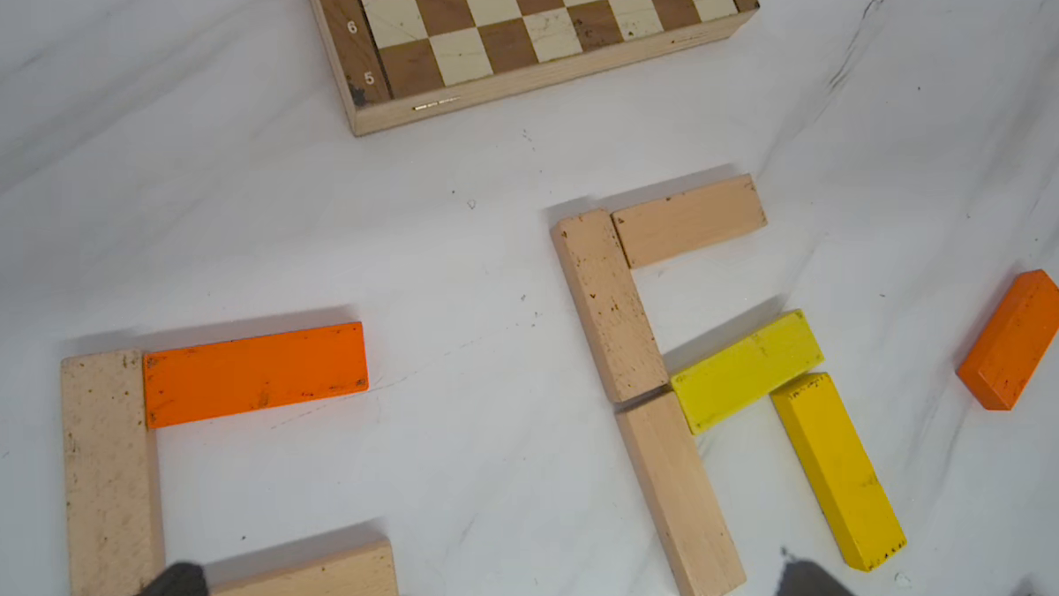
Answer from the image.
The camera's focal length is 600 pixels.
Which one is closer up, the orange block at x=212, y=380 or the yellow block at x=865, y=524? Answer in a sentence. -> Between the yellow block at x=865, y=524 and the orange block at x=212, y=380, the nearer to the camera turns out to be the orange block.
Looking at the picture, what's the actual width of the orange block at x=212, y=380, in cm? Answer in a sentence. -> To fit around the orange block at x=212, y=380, the fingers should spread 2.8cm.
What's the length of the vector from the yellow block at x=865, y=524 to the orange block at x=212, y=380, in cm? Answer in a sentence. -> The real-world distance between the yellow block at x=865, y=524 and the orange block at x=212, y=380 is approximately 32.4cm.
